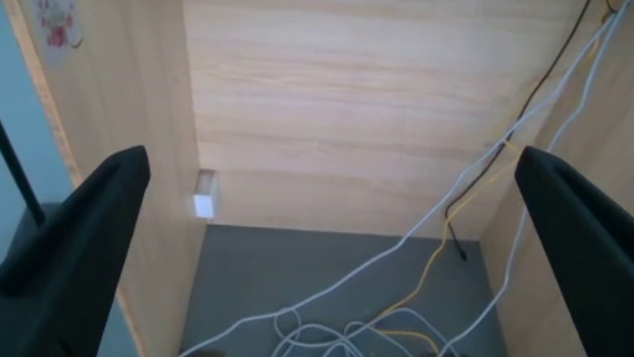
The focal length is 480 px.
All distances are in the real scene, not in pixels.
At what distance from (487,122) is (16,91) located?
1.28 m

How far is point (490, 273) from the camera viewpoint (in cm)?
131.3

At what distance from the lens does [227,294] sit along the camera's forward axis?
4.027ft

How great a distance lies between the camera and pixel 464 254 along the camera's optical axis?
1.35m

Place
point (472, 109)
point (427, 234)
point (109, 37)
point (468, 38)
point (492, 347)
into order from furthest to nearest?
point (427, 234), point (492, 347), point (472, 109), point (468, 38), point (109, 37)

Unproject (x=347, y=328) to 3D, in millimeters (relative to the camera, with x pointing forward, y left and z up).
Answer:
(1201, -73, -361)

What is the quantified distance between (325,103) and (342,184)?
0.25m

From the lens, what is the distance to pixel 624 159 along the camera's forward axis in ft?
2.83

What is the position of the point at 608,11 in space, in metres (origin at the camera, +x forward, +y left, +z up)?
(0.894, -0.504, 0.290)

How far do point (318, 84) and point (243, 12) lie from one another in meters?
0.21

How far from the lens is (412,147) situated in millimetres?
1153

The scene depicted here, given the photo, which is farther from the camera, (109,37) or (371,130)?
(371,130)

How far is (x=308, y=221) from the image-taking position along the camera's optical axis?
4.400 feet

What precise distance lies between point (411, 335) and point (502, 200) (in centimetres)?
40.4

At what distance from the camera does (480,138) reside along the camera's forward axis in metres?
1.13

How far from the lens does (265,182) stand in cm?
123.7

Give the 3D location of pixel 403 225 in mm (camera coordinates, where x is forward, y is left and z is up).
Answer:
(1351, -230, -130)

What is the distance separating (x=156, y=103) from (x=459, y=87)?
23.51 inches

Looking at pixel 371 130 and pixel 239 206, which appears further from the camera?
pixel 239 206

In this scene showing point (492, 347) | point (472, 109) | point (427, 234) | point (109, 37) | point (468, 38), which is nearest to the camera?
point (109, 37)

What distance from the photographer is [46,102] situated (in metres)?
0.46

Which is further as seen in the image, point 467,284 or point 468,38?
point 467,284

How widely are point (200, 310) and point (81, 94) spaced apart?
791mm
